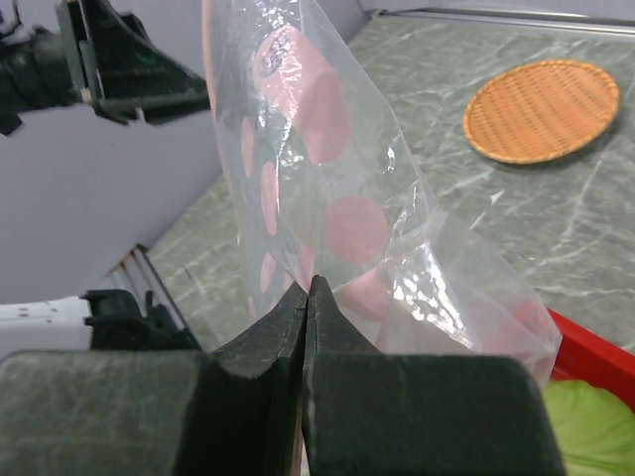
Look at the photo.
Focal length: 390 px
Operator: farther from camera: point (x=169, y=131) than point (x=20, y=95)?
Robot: Yep
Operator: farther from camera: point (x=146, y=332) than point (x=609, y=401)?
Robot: Yep
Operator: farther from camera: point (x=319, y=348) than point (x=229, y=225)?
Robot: Nope
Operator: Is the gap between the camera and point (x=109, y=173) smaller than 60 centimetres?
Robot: Nope
